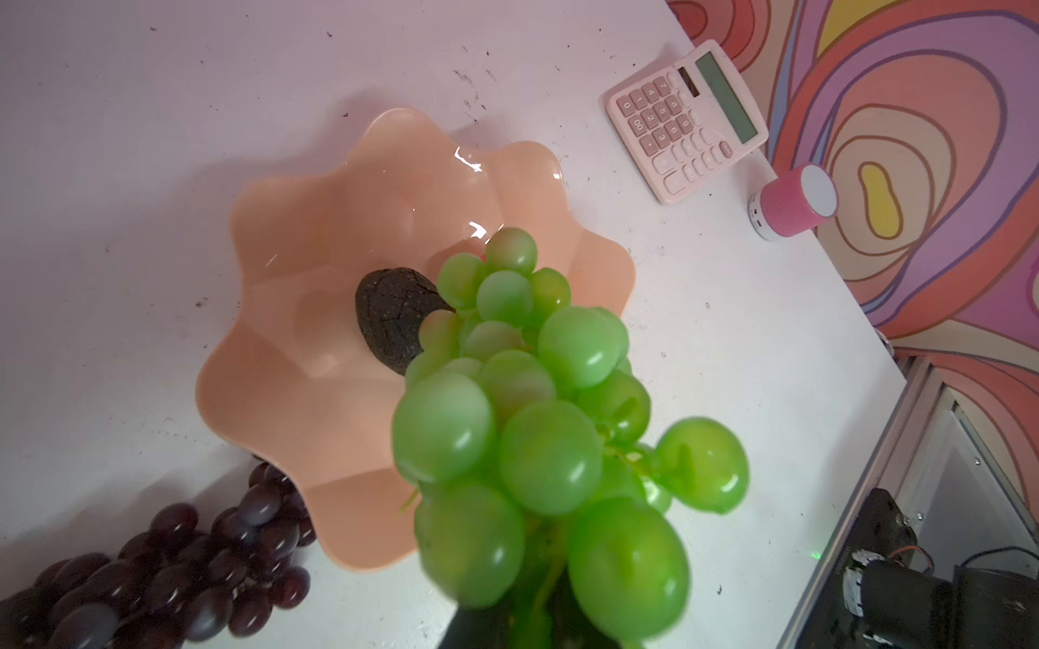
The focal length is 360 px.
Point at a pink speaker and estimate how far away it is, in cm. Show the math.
Position in the image: (796, 202)
Edge pixels: (781, 175), (803, 232)
Size in the image = √((803 − 781)² + (232 − 175)²) = 61 px
Actual size ≈ 6.2 cm
Distance from the camera = focal length × actual size ÷ size in the image = 360 × 6.2 ÷ 61 = 36.6 cm
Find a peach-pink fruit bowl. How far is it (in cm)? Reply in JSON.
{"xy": [315, 392], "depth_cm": 21.4}
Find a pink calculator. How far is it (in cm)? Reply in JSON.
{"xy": [685, 121], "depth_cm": 38.7}
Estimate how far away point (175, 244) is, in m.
0.229
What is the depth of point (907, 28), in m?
0.355
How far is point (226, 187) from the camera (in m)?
0.245
